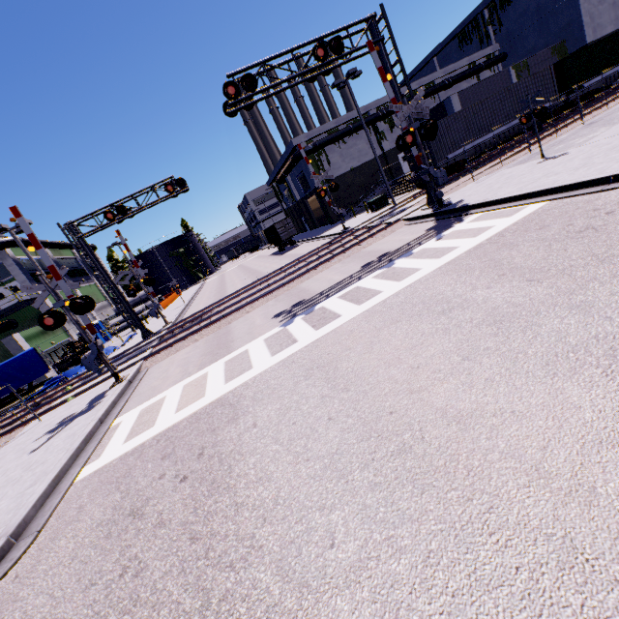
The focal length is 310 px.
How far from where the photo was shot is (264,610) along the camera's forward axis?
109 inches

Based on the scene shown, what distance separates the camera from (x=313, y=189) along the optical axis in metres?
40.1

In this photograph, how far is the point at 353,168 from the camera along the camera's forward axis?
1511 inches

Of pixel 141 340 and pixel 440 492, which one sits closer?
pixel 440 492

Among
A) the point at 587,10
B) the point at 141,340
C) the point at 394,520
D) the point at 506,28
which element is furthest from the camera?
the point at 506,28

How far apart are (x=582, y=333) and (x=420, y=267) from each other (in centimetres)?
552

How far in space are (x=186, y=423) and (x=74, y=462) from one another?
3.45 metres

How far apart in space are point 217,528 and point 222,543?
0.27 meters

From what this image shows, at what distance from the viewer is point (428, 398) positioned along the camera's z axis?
4.18 metres

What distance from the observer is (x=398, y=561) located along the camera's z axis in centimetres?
262

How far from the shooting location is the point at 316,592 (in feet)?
8.87

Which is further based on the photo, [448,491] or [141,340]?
[141,340]

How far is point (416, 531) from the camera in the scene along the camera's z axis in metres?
2.77

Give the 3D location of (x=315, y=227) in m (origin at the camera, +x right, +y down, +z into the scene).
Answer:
(0.96, -12.54, 47.50)

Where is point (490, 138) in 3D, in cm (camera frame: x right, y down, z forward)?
(1340, -1262, 2288)

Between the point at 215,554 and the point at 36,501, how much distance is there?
5.50 meters

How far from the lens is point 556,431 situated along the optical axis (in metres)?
2.99

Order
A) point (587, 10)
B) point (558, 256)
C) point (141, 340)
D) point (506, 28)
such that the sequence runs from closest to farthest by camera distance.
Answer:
point (558, 256) → point (141, 340) → point (587, 10) → point (506, 28)

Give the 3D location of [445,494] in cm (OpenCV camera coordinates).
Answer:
(129, 176, 295)

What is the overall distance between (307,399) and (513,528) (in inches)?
139

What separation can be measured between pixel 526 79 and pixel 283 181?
32.5 m

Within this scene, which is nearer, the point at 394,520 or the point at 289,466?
the point at 394,520

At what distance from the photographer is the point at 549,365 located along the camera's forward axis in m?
3.75
